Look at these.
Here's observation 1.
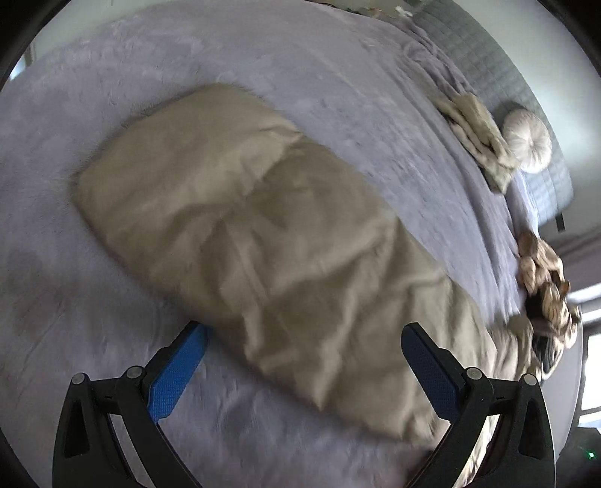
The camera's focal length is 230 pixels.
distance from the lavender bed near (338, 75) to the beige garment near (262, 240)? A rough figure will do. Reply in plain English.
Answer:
Best guess: 213 mm.
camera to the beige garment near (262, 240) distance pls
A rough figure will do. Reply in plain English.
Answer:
Around 113 mm.
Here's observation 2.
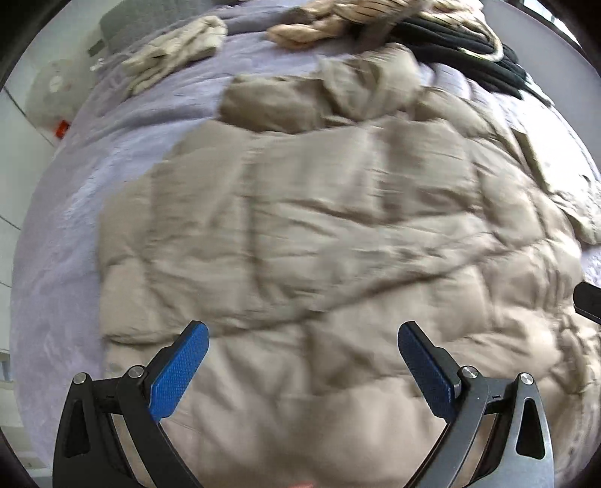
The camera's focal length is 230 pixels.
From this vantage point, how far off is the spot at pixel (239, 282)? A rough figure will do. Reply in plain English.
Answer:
Roughly 142 mm.
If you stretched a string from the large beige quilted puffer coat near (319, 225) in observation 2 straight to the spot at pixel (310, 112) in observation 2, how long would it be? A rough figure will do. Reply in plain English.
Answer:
Around 115 mm.
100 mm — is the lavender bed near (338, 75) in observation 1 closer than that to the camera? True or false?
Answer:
false
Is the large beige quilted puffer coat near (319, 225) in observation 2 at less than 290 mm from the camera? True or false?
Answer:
true
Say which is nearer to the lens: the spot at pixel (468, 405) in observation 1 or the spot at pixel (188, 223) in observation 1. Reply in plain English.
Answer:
Closer: the spot at pixel (468, 405) in observation 1
